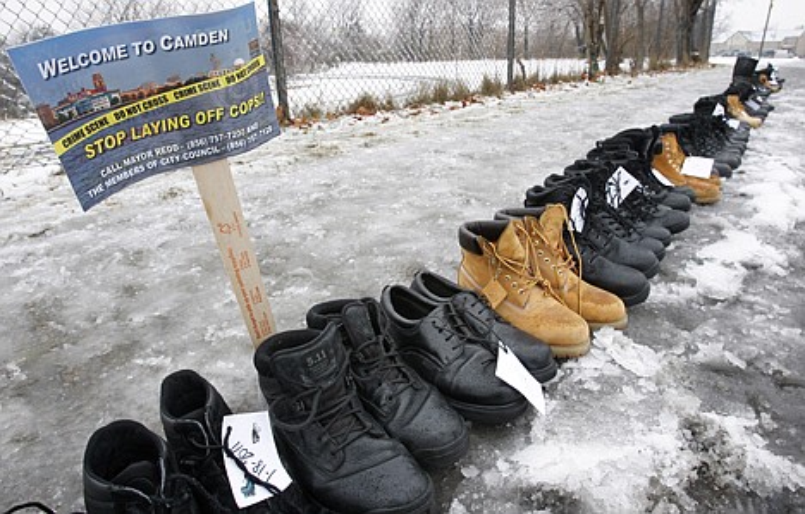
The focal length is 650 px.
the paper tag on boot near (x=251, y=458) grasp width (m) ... 0.070
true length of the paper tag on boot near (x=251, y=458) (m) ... 0.113
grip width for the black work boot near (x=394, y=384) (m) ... 0.089
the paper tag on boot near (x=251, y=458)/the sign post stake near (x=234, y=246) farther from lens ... sign post stake
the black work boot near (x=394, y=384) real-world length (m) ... 0.299
